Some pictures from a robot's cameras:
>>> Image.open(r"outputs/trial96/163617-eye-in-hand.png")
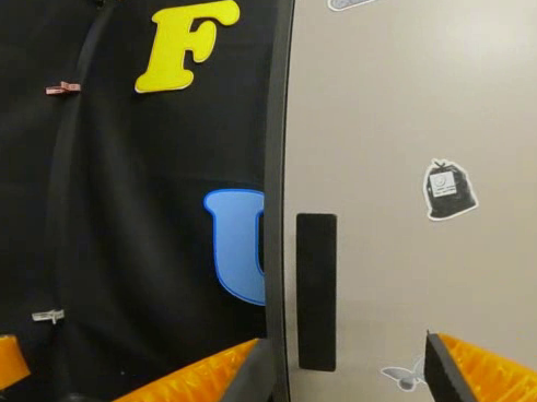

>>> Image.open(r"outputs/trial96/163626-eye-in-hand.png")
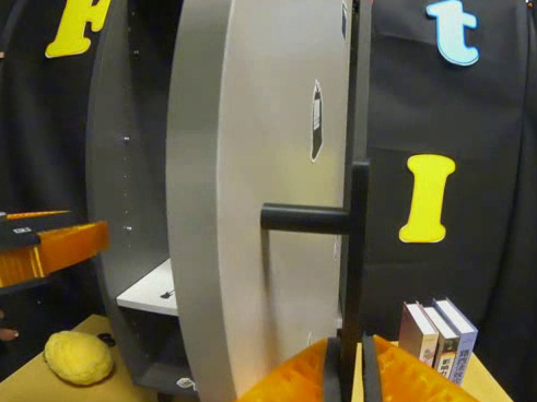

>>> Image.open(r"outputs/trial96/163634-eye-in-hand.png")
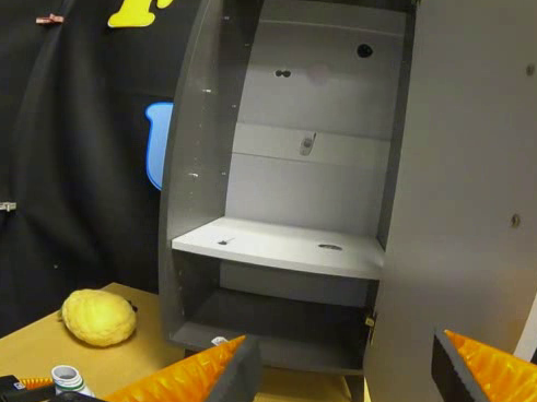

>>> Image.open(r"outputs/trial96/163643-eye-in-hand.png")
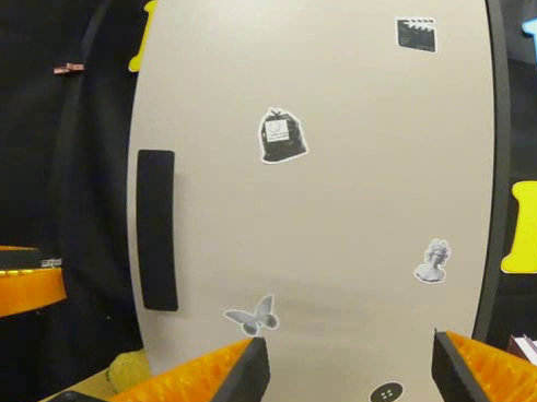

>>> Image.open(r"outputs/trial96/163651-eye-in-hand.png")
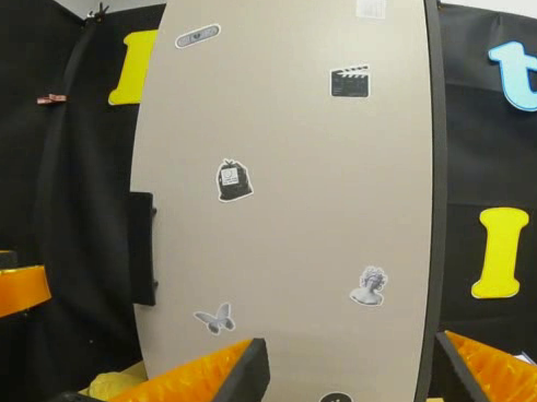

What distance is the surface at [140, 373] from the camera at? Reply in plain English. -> Somewhere near 86cm.
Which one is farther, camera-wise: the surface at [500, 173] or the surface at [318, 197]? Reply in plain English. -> That's the surface at [500, 173].
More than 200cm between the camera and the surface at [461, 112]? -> No
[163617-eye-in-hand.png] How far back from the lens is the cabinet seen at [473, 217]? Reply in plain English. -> It's roughly 23cm from the lens.
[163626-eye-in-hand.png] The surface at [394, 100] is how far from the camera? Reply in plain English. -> Roughly 88cm from the viewpoint.
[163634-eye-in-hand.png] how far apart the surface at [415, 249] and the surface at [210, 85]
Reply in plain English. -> Approximately 44cm.
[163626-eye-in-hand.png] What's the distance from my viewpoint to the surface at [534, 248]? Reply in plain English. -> Roughly 82cm.
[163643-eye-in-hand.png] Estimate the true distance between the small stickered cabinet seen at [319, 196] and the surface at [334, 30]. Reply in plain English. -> Roughly 18cm.
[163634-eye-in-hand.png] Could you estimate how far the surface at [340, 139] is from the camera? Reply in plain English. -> The surface at [340, 139] sits about 73cm away.
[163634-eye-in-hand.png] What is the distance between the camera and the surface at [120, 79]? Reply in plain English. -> I'd estimate 94cm.
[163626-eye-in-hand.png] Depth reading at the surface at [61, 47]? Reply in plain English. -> 85cm from the camera.
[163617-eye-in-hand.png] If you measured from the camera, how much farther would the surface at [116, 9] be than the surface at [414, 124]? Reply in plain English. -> About 66cm.
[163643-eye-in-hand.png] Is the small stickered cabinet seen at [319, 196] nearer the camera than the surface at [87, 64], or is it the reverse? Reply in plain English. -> The small stickered cabinet seen at [319, 196].
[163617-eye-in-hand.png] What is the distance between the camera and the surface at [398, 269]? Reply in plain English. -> Looks like 25cm.
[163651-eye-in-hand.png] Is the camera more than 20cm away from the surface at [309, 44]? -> Yes
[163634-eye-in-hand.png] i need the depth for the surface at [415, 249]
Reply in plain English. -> It's 33cm away.
